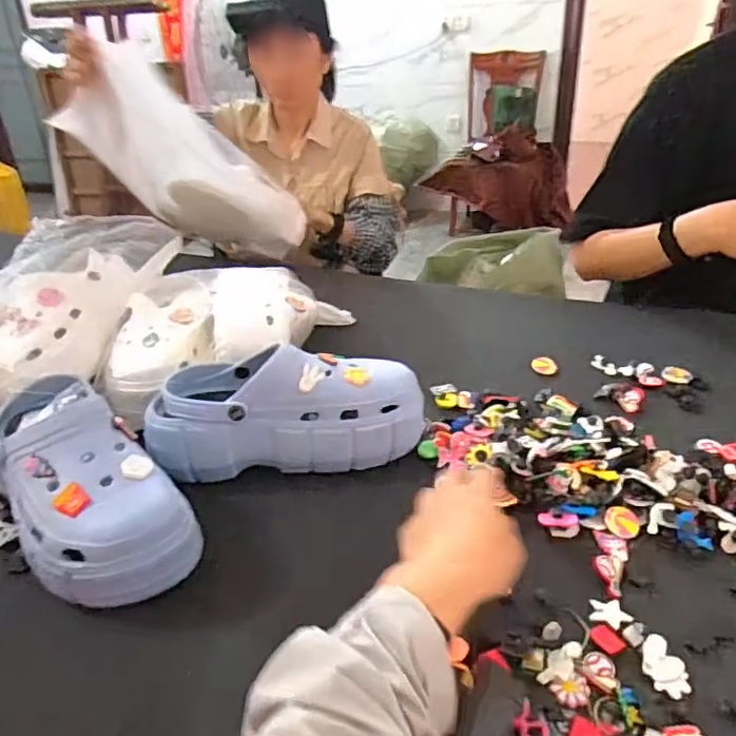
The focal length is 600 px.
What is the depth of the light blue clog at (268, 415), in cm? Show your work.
Edges: (143, 421), (424, 399)
Physical span ≈ 27.4 cm
Span in pixels = √((424 - 143)² + (421 - 399)²) = 282 px
Distance from the camera = focal length × physical span / span in pixels = 600 × 27.4 / 282 = 58.3 cm
